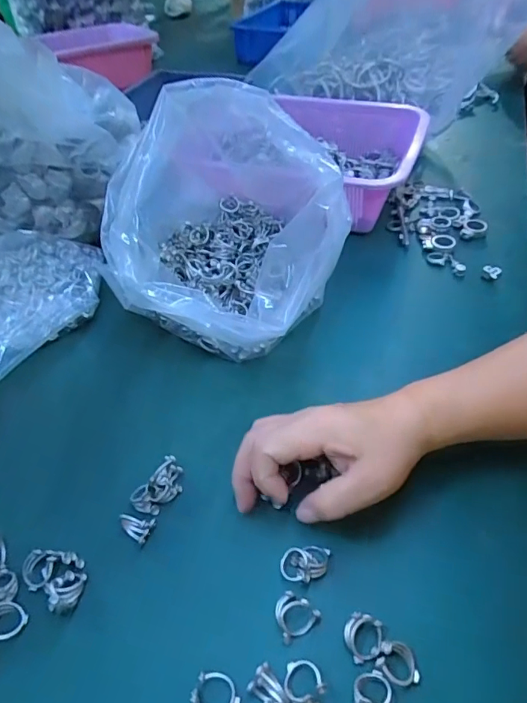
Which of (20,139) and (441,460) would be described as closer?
(441,460)

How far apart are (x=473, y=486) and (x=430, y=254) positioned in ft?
0.909

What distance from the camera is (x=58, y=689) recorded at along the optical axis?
27.2cm

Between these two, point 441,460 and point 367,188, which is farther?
point 367,188

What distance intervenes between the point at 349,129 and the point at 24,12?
0.836 meters

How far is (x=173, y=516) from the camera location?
0.330 m

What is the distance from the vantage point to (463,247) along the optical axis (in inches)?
20.54

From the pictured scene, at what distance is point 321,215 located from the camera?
385 mm

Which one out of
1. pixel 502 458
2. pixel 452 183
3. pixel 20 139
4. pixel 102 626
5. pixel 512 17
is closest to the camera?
pixel 102 626

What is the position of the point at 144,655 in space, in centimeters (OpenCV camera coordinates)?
(-7.1, 18.2, 28.7)

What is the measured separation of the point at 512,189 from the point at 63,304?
551mm

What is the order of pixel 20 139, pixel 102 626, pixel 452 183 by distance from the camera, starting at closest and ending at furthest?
1. pixel 102 626
2. pixel 20 139
3. pixel 452 183

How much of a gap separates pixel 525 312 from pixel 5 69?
1.626 ft

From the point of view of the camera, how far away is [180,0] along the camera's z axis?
1509mm

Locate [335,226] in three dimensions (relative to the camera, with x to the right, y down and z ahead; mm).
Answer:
(60, -103, 393)

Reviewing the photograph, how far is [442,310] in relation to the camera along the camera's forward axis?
47.4 centimetres

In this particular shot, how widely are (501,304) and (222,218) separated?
0.294m

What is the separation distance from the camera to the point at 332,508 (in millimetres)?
292

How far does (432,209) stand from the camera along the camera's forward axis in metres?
0.580

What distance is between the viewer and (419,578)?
29.5 centimetres

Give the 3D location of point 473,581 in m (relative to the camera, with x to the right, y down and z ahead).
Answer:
(0.127, 0.140, 0.291)

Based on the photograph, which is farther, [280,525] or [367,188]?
[367,188]

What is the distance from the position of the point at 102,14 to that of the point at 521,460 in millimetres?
1167
